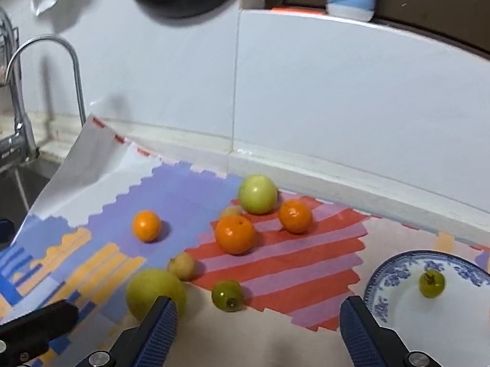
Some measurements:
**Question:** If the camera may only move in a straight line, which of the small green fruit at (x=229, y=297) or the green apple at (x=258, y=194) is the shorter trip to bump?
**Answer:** the small green fruit

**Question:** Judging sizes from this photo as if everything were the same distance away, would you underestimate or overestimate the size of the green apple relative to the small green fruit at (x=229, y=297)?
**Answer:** underestimate

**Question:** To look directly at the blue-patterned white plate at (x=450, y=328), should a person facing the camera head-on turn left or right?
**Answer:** left

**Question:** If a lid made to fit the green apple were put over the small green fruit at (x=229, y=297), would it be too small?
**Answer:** no

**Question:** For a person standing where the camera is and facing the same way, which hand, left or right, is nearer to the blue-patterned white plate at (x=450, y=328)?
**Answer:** right

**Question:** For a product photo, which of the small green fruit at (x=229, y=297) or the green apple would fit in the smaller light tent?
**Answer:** the small green fruit

